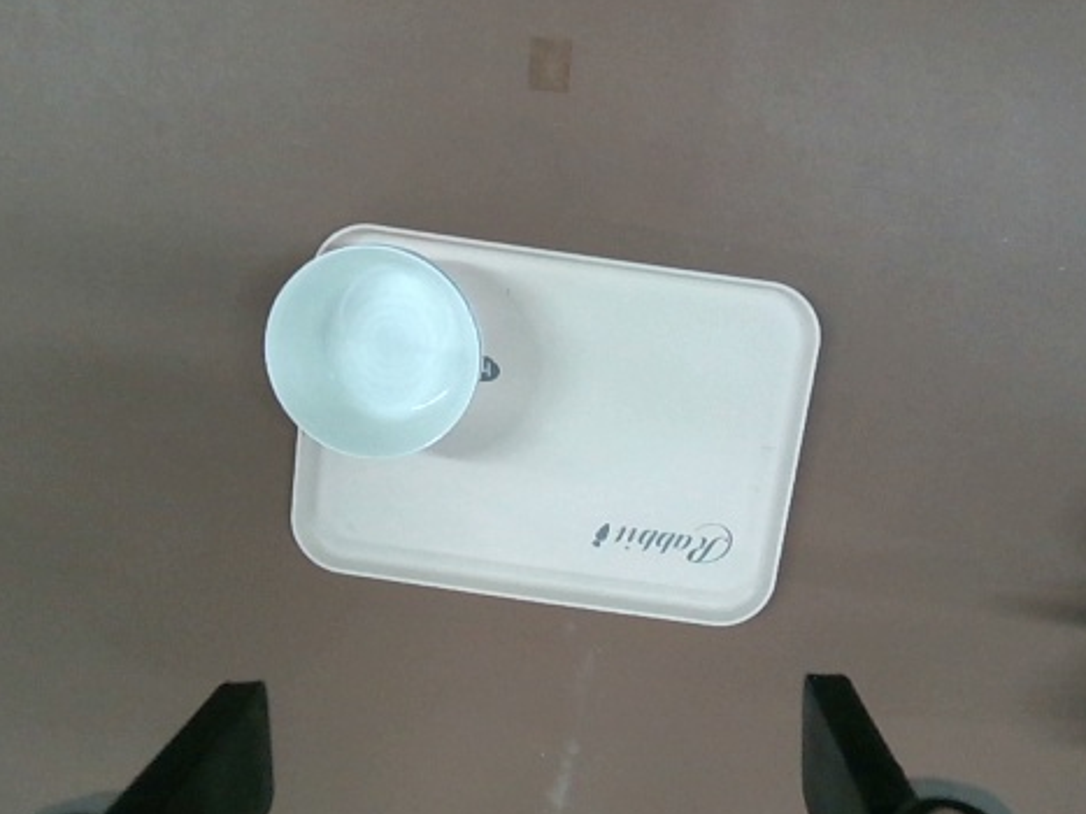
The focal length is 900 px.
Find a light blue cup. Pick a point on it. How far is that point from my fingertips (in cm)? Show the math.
Where the fingertips would meet: at (541, 695), depth ≈ 16.4 cm
Light blue cup: at (370, 331), depth ≈ 53.2 cm
Forward = object depth - fingertip depth = 53.2 - 16.4 = 36.8 cm
Right of the fingertips ≈ -12.4 cm
Down from the fingertips ≈ -7.6 cm
Straight-line distance = sqrt(forward^2 + right^2 + down^2) = sqrt(36.8^2 + (-12.4)^2 + (-7.6)^2) = 39.6 cm
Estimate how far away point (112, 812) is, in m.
0.114
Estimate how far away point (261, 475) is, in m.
0.573
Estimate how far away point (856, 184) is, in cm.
53.5
